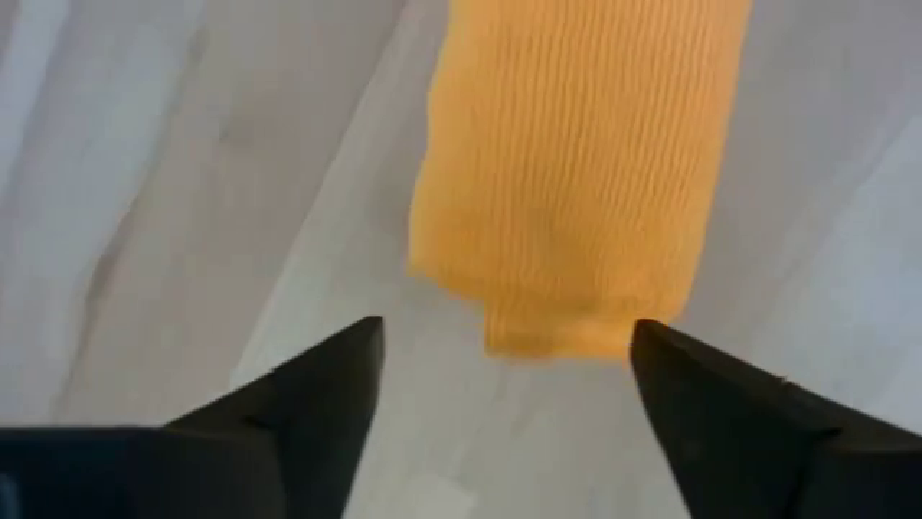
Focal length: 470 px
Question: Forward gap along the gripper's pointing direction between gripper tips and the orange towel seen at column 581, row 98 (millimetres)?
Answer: 8 millimetres

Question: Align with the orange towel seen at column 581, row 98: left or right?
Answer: right

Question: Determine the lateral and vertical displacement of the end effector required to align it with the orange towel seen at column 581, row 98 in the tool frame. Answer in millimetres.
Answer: right 15 millimetres and up 55 millimetres

